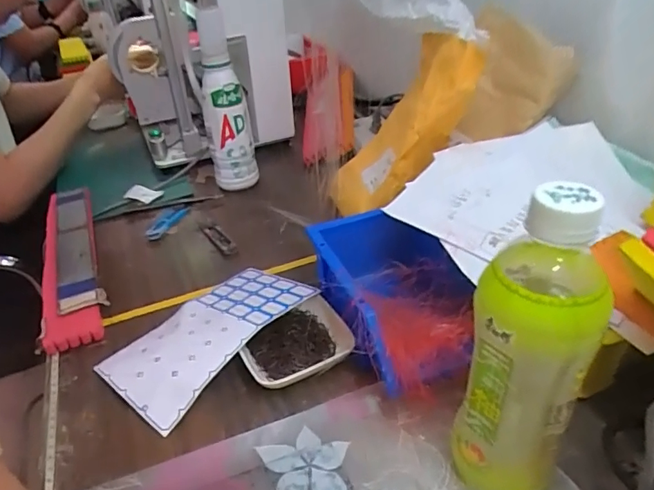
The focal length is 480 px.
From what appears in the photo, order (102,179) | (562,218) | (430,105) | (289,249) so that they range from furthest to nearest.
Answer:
(102,179)
(289,249)
(430,105)
(562,218)

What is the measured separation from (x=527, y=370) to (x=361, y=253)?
0.238 meters

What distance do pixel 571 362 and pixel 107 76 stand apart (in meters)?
0.897

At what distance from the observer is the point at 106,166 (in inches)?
32.91

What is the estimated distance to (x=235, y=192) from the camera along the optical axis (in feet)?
2.438

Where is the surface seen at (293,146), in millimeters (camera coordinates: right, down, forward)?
(-65, -185, 900)

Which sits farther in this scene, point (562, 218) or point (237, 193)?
point (237, 193)

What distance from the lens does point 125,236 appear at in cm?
65.4

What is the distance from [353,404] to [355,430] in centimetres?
2.0

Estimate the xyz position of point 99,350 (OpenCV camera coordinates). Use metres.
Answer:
(-0.226, 0.105, 0.464)

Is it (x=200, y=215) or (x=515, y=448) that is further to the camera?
(x=200, y=215)

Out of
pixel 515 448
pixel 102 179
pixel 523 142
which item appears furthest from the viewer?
pixel 102 179

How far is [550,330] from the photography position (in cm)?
24.0

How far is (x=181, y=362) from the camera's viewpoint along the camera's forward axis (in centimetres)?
42.3

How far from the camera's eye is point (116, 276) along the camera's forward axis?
633mm

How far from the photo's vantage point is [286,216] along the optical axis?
25.88 inches

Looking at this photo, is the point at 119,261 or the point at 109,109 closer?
the point at 119,261

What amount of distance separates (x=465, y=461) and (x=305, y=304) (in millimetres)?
210

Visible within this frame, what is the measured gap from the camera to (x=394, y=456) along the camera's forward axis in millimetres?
370

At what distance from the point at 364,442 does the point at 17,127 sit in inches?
39.37

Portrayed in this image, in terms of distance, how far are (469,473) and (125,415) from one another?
276 millimetres

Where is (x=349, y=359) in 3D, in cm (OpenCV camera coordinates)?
(1.9, 10.1, 42.5)

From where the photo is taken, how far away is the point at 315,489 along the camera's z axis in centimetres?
34.4
